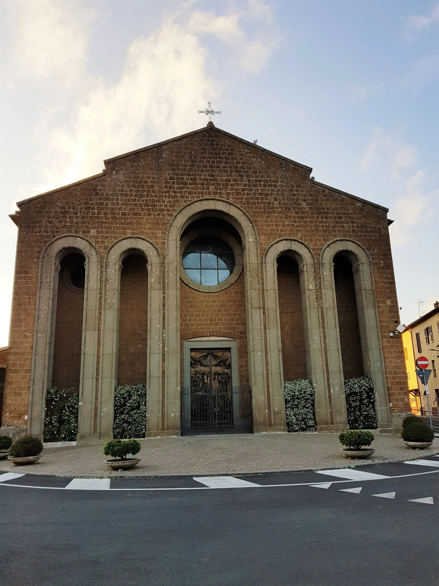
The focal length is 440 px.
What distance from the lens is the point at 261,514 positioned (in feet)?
19.0

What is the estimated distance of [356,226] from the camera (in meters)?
19.7

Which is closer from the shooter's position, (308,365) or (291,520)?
(291,520)

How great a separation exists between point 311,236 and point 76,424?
12115mm

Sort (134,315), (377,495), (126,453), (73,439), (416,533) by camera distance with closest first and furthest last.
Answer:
(416,533)
(377,495)
(126,453)
(73,439)
(134,315)

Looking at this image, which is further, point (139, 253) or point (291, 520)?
point (139, 253)

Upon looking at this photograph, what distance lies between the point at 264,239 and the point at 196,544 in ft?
50.2

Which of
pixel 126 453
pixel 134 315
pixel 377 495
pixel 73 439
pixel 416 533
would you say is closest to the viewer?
pixel 416 533

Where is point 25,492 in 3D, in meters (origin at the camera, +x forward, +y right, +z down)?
(7.83, -3.43, 3.53)

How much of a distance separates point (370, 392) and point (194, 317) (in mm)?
7953

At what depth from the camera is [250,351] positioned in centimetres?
1772

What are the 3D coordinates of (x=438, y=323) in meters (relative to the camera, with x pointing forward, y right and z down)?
(37.62, 18.60, 2.59)

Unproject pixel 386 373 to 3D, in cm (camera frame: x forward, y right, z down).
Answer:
(1798, 678, 327)

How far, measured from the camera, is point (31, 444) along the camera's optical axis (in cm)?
1178

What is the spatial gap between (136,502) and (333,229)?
15.3m

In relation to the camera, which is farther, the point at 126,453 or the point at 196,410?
the point at 196,410

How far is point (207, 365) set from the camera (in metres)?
19.1

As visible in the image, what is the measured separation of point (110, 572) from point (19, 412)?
13826 mm

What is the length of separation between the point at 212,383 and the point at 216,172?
363 inches

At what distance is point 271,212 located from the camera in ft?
63.3

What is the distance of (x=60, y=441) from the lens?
16.0m

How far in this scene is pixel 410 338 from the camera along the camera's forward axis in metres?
47.3

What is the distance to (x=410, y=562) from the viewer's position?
396cm
